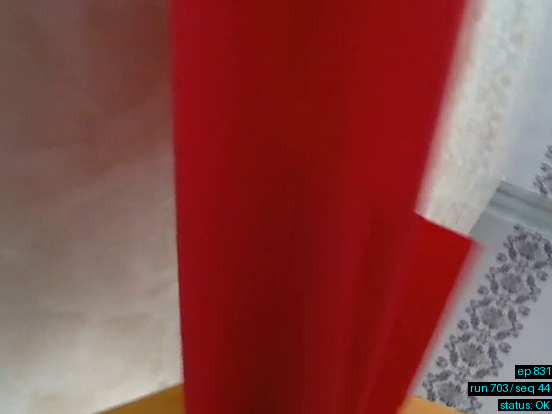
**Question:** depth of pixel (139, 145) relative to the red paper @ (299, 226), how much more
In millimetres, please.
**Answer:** 43 mm.

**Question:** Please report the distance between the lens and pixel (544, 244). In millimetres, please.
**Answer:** 666 mm.

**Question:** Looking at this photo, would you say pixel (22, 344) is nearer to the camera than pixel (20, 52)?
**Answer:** No.

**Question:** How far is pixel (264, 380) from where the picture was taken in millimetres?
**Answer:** 66 mm.

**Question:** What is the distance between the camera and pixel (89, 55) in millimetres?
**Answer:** 93 mm.

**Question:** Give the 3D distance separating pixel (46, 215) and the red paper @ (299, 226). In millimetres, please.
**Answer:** 61 mm.

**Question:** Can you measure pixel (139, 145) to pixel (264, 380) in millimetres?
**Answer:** 68 mm.

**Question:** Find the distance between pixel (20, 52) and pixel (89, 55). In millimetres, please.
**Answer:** 14 mm.

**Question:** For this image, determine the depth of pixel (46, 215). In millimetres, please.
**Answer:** 100 mm.

